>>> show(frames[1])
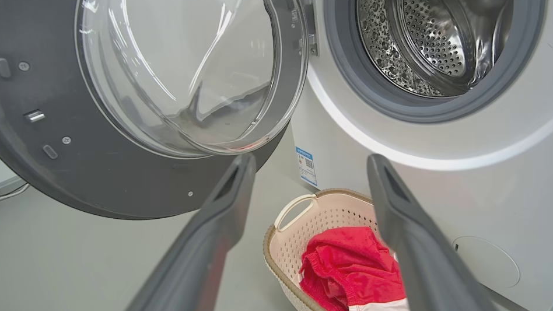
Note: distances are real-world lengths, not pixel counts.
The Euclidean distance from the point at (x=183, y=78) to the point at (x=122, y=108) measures 7.5 cm.
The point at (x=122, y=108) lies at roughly 31.7 cm from the camera.
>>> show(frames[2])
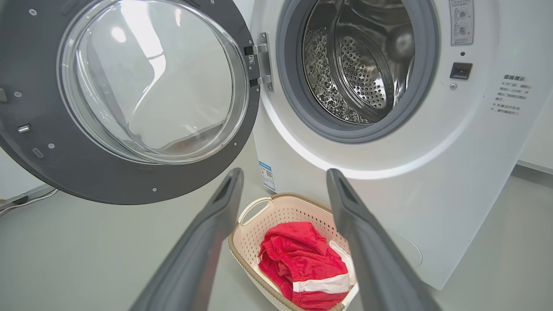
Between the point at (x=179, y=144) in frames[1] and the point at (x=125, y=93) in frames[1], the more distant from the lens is the point at (x=179, y=144) in frames[1].
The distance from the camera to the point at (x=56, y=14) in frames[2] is 21.3 cm.
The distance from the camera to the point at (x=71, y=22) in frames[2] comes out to 22.5 cm.
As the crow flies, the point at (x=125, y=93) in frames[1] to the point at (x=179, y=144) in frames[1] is 8.1 cm.
